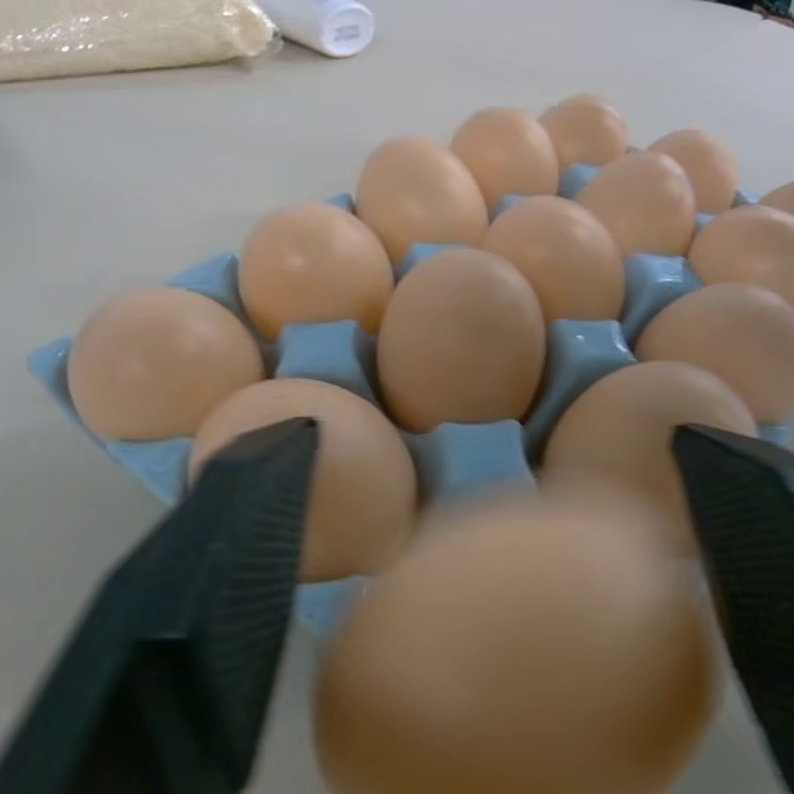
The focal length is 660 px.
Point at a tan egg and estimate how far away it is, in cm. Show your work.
Position in the image: (158, 356)
Opposite edges: (82, 421), (225, 307)
Apparent size = √((225 - 82)² + (421 - 307)²) = 183 px
Actual size ≈ 3.7 cm
Distance from the camera = focal length × actual size / apparent size = 660 × 3.7 / 183 = 13.3 cm
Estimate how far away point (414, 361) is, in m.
0.140
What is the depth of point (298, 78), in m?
0.363
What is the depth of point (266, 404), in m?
0.114
